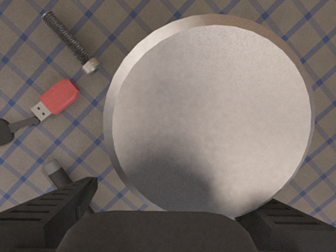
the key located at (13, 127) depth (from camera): 183mm.
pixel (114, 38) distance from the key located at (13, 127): 106mm.
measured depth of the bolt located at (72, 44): 162mm.
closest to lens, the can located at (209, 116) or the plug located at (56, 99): The can.
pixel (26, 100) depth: 181mm.
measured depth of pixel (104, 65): 177mm.
